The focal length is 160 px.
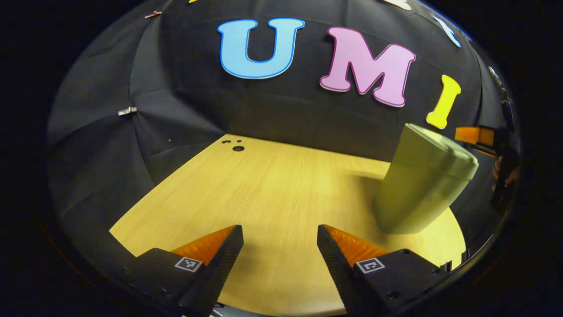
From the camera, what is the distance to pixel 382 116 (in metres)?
0.496

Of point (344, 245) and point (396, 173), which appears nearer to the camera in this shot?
point (344, 245)

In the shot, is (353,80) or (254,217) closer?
(254,217)

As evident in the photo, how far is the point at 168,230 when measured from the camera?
0.274m

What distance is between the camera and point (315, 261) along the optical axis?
26.9cm

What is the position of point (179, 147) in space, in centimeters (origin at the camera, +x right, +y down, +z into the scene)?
(-52.1, -6.5, 68.9)

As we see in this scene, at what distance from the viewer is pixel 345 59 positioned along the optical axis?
0.427 meters

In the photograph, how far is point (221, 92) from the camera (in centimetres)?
58.3

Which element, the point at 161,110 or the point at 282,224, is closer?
the point at 282,224

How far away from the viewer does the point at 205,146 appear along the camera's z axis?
2.460ft

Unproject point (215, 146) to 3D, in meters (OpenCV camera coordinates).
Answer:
(-0.291, -0.060, 0.662)

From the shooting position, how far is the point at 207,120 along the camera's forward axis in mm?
683

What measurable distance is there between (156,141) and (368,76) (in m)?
0.958

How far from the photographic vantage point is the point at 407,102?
41.7 centimetres

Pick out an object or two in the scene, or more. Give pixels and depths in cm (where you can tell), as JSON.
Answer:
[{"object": "pale green garbage bin", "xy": [420, 183]}, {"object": "wooden desktop", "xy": [279, 193], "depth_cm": 45.6}]

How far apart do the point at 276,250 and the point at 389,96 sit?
0.648 m

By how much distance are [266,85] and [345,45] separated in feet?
1.155

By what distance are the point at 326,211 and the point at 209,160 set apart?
45.1cm
